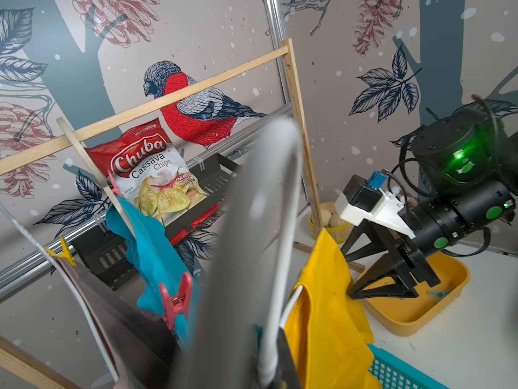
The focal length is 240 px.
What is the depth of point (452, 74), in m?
0.572
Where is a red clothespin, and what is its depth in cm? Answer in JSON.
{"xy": [176, 304], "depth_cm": 19.1}
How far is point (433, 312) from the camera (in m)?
0.520
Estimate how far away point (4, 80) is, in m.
0.432
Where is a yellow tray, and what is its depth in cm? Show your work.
Pixel: (403, 315)
Opposite edges: (380, 322), (465, 266)
Apparent span = √((465 − 380)² + (322 − 266)²) = 102 px
Real span ≈ 24.6 cm
Depth = focal length × real span / apparent span = 240 × 24.6 / 102 = 57.9 cm
